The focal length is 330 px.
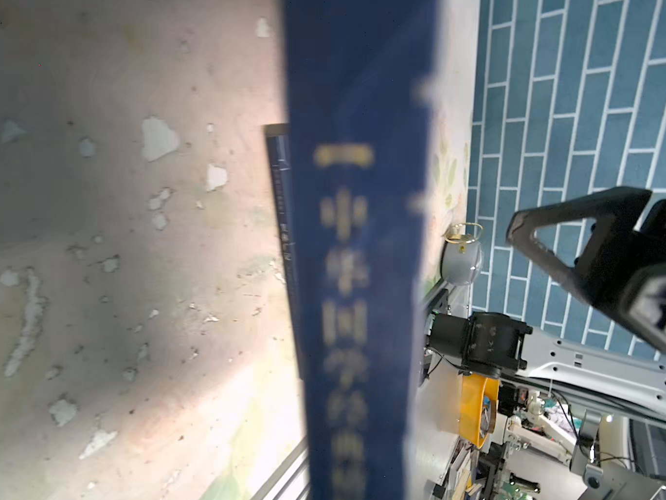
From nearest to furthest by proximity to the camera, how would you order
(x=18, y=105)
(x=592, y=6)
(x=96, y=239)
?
(x=18, y=105) < (x=96, y=239) < (x=592, y=6)

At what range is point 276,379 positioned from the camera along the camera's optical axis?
0.26m

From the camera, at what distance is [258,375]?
0.24 metres

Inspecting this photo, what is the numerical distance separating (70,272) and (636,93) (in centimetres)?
78.4

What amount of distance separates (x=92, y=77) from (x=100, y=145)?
0.083ft

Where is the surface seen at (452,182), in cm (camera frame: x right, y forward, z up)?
(21.5, 58.8, 10.8)

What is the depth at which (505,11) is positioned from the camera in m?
0.63

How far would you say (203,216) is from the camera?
0.641ft

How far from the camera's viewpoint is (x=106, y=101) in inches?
6.09

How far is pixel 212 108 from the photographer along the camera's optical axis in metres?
0.20

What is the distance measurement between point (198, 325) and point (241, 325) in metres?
0.03

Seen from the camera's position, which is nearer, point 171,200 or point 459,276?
point 171,200

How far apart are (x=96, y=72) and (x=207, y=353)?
14.2 centimetres

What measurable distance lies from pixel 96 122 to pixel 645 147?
768 millimetres

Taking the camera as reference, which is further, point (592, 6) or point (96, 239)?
point (592, 6)

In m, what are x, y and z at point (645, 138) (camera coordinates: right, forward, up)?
(0.538, 0.555, 0.177)

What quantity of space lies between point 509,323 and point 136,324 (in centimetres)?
45.0

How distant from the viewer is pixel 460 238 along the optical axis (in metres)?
0.59

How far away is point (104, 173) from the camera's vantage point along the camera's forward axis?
0.15m

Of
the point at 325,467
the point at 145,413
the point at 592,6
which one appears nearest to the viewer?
the point at 325,467

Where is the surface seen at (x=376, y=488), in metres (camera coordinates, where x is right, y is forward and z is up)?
(0.009, 0.064, -0.046)

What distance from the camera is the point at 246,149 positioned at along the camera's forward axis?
0.22 m
